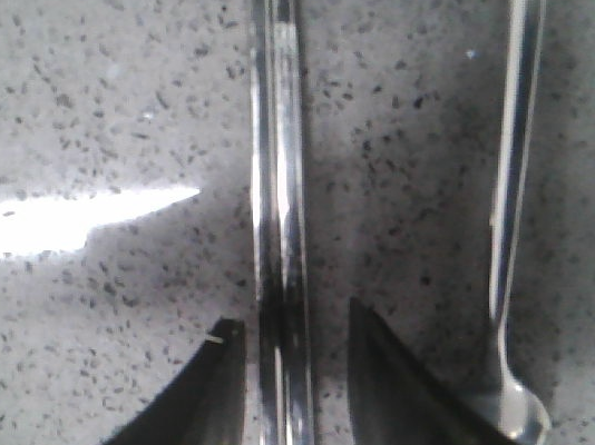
Q1. gap between jaw tips and the spoon at 499,398?
A1. 0.053 metres

